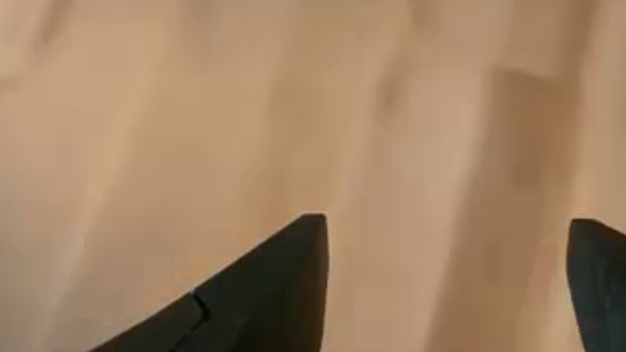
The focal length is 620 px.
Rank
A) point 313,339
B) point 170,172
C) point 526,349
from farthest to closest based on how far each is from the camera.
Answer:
point 170,172 > point 526,349 > point 313,339

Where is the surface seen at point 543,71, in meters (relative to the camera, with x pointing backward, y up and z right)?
(-0.257, 0.046, 0.100)

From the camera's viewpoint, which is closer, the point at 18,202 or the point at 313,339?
the point at 313,339

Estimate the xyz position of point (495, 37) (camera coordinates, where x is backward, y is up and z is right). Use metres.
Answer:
(-0.261, 0.061, 0.080)

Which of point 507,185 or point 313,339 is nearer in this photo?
point 313,339

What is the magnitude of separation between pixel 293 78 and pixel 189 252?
0.081 meters

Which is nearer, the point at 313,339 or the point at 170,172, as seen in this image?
the point at 313,339

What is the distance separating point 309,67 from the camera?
261mm

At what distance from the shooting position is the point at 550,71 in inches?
10.10

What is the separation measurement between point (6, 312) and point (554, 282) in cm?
20.7

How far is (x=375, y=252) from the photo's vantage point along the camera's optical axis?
9.53 inches

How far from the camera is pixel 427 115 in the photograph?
0.833ft

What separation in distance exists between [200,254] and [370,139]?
8.0cm

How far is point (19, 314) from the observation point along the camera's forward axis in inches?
9.53

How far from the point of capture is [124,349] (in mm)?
67

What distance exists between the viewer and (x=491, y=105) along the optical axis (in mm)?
254

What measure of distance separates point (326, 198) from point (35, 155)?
4.53 inches

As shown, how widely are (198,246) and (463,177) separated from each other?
0.108 metres

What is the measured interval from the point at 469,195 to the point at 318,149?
6.4cm

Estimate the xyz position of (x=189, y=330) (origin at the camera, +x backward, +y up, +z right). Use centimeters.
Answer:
(-7.0, -1.7, -1.3)

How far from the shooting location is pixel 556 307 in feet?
0.768

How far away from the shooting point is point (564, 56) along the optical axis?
0.258 m

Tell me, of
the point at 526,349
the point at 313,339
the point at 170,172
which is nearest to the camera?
the point at 313,339
